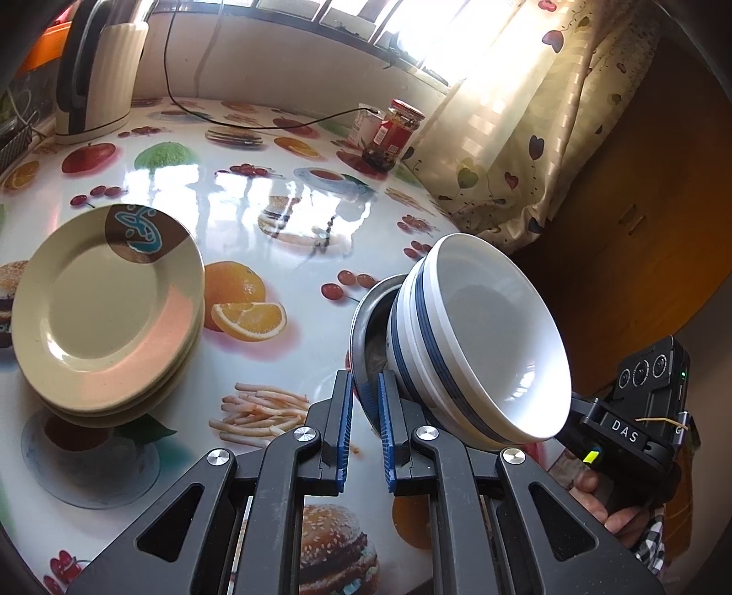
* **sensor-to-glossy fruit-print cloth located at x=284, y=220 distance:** 27 centimetres
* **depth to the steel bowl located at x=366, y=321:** 13 centimetres
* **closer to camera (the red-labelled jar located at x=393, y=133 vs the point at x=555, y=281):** the red-labelled jar located at x=393, y=133
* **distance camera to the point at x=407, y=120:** 40 centimetres
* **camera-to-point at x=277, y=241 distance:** 25 centimetres
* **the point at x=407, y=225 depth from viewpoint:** 38 centimetres
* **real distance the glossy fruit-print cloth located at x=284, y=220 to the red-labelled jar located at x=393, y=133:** 29 centimetres
